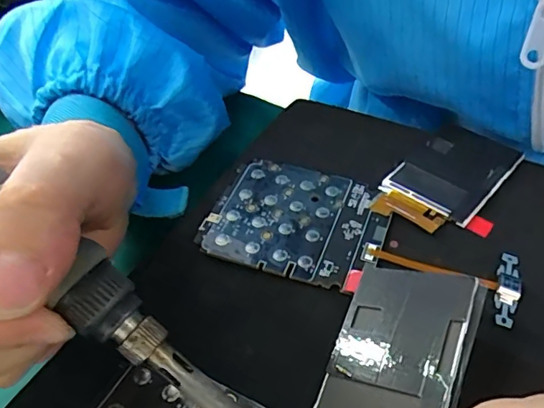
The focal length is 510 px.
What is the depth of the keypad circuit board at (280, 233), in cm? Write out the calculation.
Endpoints: (220, 197), (383, 243)
Actual size ~ 7.5 cm
Size in the image = sqrt((383 - 220)**2 + (243 - 197)**2) = 169 px
Distance from the camera = focal length * actual size / size in the image = 510 * 7.5 / 169 = 22.6 cm
